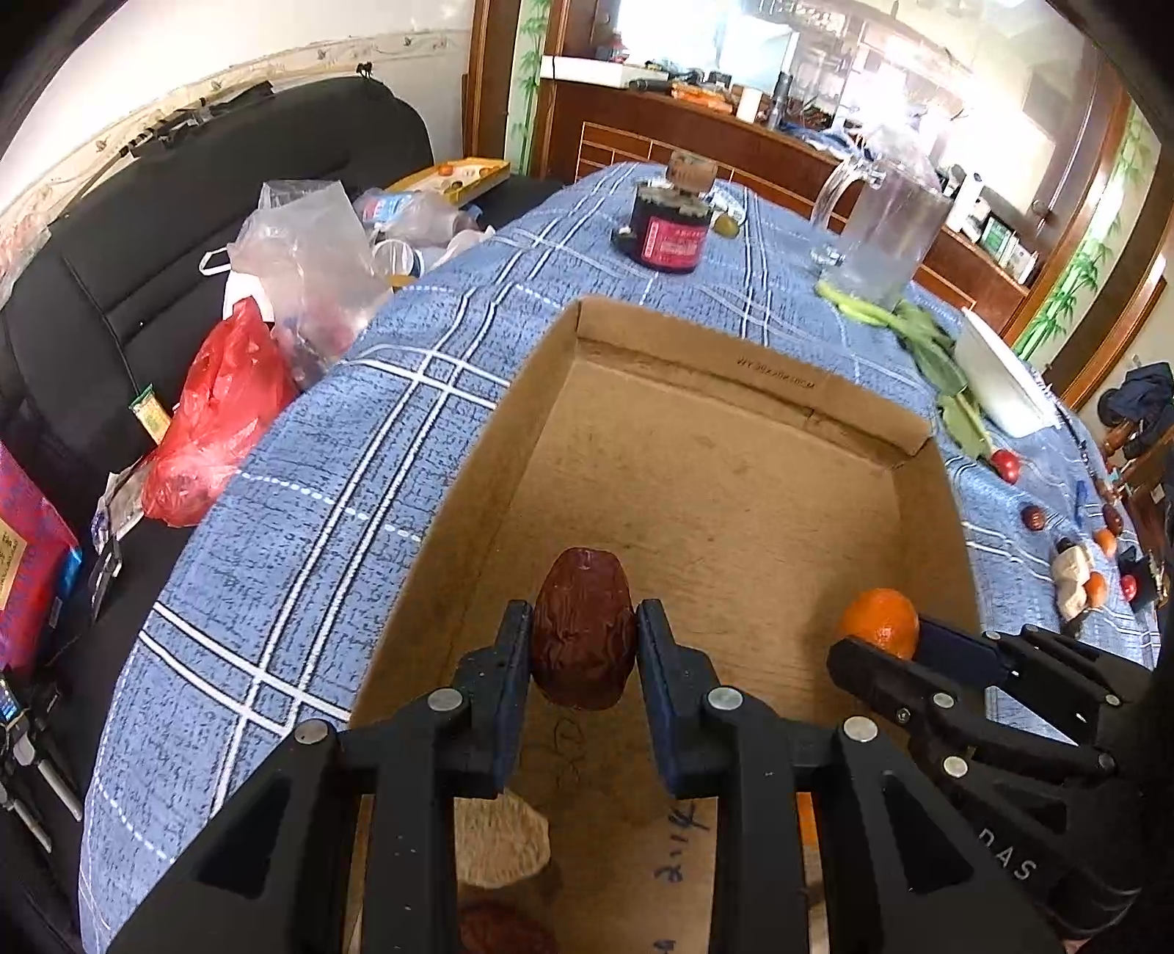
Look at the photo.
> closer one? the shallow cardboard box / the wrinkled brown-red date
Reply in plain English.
Weighing the shallow cardboard box against the wrinkled brown-red date for camera distance, the nearer is the wrinkled brown-red date.
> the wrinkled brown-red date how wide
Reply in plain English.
A gripper closing on the wrinkled brown-red date needs an opening of about 2.6 centimetres.
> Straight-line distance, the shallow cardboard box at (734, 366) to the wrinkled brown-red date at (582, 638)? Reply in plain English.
The vector from the shallow cardboard box to the wrinkled brown-red date has a length of 15.6 centimetres.
